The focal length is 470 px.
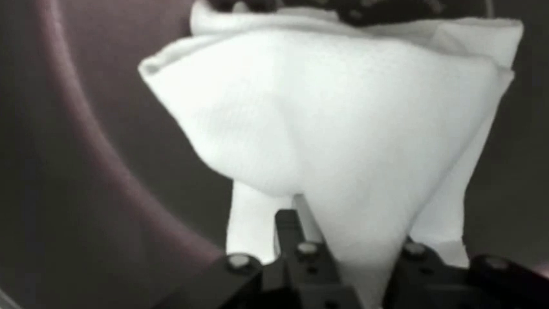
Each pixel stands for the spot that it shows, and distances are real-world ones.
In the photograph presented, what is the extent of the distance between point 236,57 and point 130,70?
0.051 m

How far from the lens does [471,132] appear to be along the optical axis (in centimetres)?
14.8

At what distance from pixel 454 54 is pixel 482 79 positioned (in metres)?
0.011

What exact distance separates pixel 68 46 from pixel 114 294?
0.099 metres

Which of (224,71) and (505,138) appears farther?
(505,138)

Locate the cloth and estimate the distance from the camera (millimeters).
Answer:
[339, 103], 143 millimeters

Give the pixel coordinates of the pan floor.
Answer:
[138, 103]

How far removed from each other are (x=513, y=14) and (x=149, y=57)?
127 millimetres

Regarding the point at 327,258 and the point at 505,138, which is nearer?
the point at 327,258

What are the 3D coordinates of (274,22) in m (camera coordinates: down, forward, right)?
(-0.042, 0.153, 0.000)

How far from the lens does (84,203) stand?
187 millimetres

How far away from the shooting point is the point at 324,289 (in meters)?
0.104

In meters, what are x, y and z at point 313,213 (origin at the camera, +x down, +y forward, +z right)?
(0.019, 0.150, 0.012)

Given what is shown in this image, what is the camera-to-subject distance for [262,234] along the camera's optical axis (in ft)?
0.563

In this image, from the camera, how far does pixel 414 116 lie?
14.1 centimetres

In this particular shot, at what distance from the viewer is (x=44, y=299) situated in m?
0.166

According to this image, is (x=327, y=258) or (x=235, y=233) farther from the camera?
(x=235, y=233)

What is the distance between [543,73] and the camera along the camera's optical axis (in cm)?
17.5

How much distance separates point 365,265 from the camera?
13.9 centimetres
